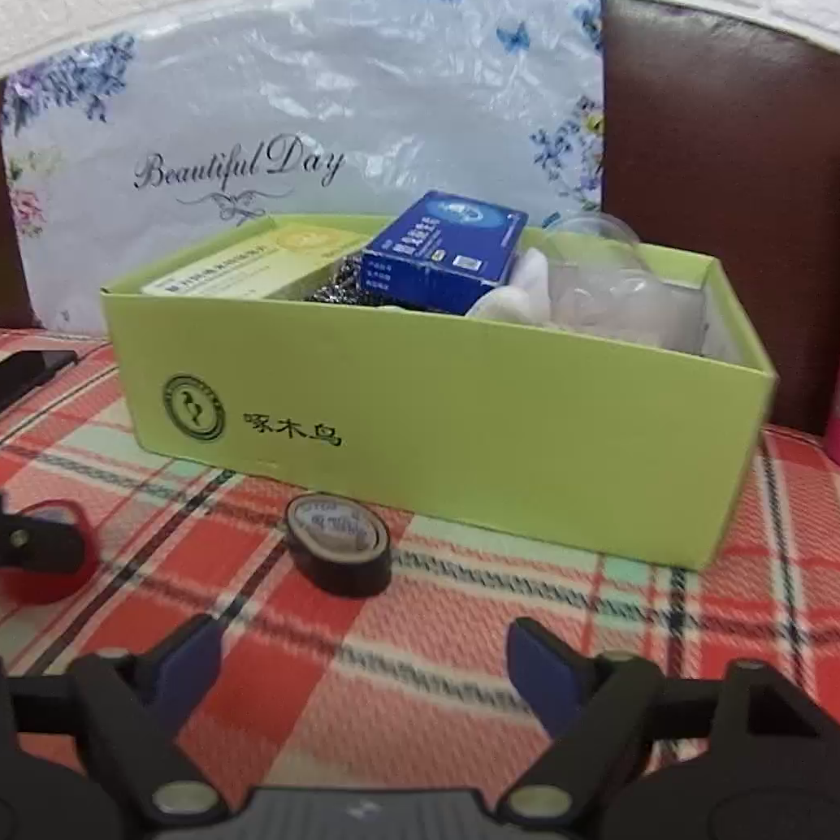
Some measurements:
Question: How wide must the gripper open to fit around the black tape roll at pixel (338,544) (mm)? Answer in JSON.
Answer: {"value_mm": 38}

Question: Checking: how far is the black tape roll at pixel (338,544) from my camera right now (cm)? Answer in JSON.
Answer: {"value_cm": 21.2}

